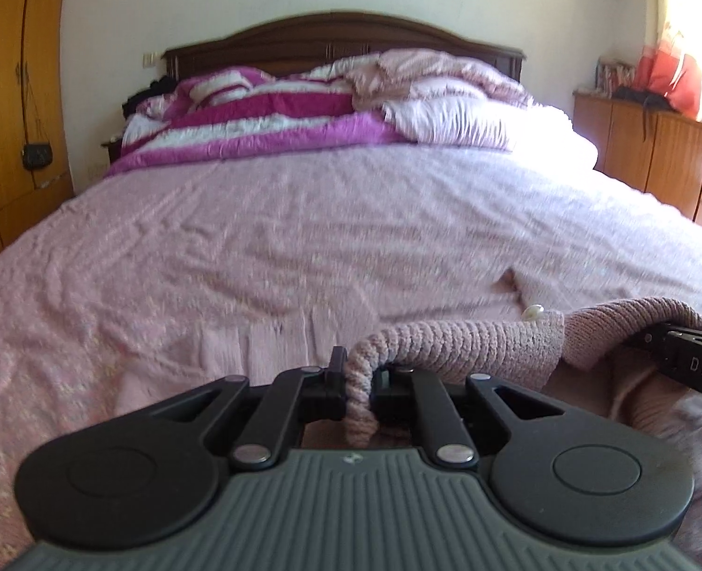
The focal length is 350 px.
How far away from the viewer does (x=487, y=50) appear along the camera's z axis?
160.5 centimetres

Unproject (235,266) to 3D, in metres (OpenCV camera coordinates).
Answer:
(-0.122, -0.019, 0.354)

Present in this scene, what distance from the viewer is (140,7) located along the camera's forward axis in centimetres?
130.2

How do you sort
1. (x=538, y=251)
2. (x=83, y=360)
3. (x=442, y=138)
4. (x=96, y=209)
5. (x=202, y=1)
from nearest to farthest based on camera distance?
(x=83, y=360), (x=538, y=251), (x=96, y=209), (x=442, y=138), (x=202, y=1)

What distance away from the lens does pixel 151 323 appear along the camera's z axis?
0.859ft

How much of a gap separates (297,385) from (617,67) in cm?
268.5

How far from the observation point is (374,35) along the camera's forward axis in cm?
155.6

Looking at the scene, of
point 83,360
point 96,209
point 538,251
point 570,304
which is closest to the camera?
point 83,360

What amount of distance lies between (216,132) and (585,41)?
8.027ft

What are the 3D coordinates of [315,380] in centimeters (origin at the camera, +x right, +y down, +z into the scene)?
(-1.1, 3.0, 10.5)

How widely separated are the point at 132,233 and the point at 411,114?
34.31 inches

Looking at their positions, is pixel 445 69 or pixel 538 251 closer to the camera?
pixel 538 251

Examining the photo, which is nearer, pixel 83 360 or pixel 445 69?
pixel 83 360

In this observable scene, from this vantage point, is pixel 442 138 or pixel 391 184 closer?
pixel 391 184

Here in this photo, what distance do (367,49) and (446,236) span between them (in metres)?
1.713

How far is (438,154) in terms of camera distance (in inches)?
37.03

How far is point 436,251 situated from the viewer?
0.366 m

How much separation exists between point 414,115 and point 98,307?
100.7 cm

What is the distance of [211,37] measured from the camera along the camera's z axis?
1.502 meters

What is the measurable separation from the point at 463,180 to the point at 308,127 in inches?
20.94

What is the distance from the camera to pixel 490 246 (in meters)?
0.379

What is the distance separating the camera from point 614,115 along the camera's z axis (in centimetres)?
143.1

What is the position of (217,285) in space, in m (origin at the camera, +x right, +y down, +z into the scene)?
(-0.130, 0.001, 0.323)
